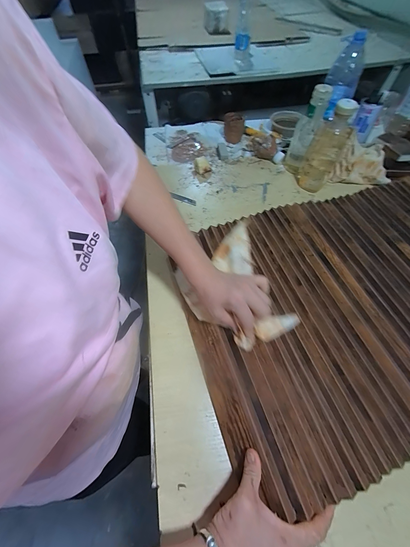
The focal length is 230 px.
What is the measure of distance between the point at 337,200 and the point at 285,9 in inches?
67.92

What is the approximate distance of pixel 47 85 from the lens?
0.611ft

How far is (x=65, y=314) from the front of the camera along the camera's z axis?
7.58 inches

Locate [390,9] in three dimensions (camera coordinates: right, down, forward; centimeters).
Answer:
(95.2, -135.8, 118.2)

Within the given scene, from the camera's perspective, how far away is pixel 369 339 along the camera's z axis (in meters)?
0.375

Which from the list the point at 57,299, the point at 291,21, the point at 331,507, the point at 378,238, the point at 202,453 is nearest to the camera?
the point at 57,299

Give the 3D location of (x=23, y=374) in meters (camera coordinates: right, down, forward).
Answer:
(-0.128, 0.072, 0.163)

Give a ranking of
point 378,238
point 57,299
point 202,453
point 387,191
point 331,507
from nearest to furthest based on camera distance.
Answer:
point 57,299 < point 331,507 < point 202,453 < point 378,238 < point 387,191

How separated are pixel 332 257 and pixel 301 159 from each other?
385 mm

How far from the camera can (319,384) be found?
13.43 inches

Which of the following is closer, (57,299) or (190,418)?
(57,299)

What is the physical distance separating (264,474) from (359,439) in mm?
134

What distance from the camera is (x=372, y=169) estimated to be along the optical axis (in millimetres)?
613

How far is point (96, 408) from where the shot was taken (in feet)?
0.985

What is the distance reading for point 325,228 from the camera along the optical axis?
1.628ft

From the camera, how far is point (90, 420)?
29.8 cm

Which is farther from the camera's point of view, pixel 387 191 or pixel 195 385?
pixel 387 191

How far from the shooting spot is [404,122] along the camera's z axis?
74.1 cm

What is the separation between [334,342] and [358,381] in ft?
0.194

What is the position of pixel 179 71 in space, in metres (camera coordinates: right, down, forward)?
(-0.127, -1.024, 1.167)

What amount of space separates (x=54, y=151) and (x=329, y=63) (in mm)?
1325

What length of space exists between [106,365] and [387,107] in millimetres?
1154

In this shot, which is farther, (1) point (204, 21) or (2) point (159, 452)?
(1) point (204, 21)
